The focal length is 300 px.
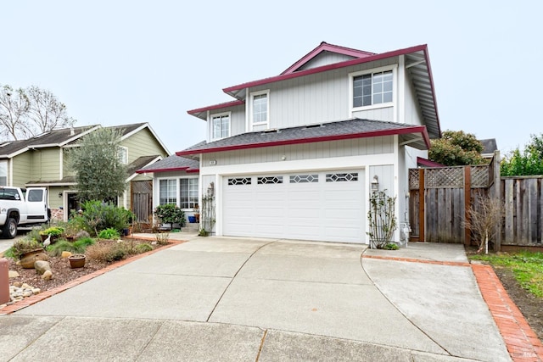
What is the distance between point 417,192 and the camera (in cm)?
943

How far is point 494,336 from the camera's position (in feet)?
10.7

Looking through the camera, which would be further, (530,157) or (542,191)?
(530,157)

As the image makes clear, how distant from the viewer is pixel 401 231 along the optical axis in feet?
27.8

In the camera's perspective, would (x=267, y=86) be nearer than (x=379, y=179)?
No

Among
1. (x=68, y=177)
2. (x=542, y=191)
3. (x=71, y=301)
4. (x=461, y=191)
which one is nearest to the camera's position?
(x=71, y=301)

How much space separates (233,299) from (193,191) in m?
9.52

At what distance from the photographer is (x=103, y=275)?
222 inches

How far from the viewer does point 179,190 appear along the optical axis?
13.5 metres

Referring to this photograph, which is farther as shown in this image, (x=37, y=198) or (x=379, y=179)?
(x=37, y=198)

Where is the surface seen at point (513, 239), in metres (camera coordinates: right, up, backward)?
(5.92, -1.43, -7.32)

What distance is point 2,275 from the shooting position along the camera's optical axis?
4.39m

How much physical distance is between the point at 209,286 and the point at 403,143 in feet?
20.6

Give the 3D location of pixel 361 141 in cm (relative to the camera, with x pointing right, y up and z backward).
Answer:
(247, 109, -817)

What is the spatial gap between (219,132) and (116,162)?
16.7 ft

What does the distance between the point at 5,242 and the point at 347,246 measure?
480 inches

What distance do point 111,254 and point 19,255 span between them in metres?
1.88

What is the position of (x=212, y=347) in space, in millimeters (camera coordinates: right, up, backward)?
(-609, -1716, -3088)

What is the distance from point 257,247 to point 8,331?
498 cm

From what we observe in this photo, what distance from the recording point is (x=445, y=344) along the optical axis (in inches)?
121

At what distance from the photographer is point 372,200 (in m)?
7.94

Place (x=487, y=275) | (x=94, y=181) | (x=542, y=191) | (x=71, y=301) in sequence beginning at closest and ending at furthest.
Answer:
(x=71, y=301) → (x=487, y=275) → (x=542, y=191) → (x=94, y=181)

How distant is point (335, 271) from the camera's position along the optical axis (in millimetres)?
5555
